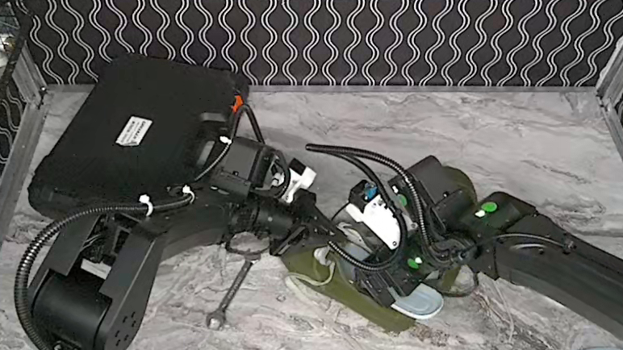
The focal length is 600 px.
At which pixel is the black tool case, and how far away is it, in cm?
(132, 143), 104.9 cm
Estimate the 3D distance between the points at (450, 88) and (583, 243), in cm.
74.1
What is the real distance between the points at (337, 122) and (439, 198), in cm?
52.2
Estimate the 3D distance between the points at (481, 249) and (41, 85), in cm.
98.8
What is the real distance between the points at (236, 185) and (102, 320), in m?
0.316
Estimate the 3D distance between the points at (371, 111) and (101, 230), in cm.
72.4
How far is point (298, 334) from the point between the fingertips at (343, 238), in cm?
16.0
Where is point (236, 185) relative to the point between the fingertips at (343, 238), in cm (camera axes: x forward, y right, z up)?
-10.8, -15.2, 8.6
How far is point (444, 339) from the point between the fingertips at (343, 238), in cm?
21.4
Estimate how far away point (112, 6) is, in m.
1.129
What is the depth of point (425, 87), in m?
1.273
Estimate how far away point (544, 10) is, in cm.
113.0
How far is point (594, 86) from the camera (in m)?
1.268
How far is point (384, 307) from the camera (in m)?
0.769
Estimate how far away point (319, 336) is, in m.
0.909
